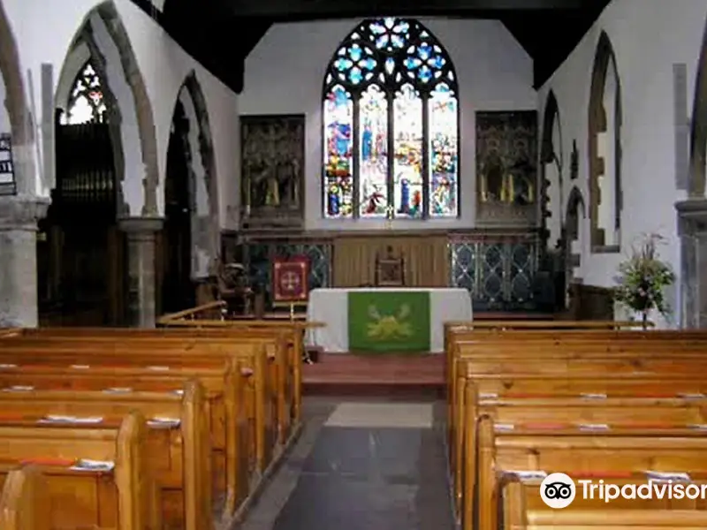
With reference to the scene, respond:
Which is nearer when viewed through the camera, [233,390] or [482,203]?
[233,390]

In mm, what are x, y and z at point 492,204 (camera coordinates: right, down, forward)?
(2480, -1079, 16098)

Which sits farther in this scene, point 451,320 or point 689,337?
point 451,320

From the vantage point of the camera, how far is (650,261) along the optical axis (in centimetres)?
860

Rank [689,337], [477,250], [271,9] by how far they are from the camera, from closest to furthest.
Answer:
[689,337] < [271,9] < [477,250]

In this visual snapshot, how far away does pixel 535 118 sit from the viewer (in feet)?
52.7

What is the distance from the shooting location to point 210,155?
1413 cm

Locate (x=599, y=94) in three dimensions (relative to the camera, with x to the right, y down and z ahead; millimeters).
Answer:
(3158, -2194, 11607)

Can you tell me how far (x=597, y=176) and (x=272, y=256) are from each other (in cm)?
632

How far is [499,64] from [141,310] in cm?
860

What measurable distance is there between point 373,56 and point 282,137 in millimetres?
2262

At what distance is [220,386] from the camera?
442cm

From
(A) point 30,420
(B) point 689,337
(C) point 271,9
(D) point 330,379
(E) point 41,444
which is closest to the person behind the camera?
(E) point 41,444

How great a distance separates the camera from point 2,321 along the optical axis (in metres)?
7.78

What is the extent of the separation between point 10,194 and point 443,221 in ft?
32.1

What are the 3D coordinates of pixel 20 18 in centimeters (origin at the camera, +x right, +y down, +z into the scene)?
(-280, -208, 754)

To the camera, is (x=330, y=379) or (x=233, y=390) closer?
(x=233, y=390)

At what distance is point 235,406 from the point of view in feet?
14.8

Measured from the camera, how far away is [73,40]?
870cm

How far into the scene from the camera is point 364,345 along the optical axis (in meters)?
11.0

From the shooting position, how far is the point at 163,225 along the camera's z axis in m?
11.3

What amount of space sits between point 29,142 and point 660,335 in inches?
211

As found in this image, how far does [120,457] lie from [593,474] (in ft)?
4.79
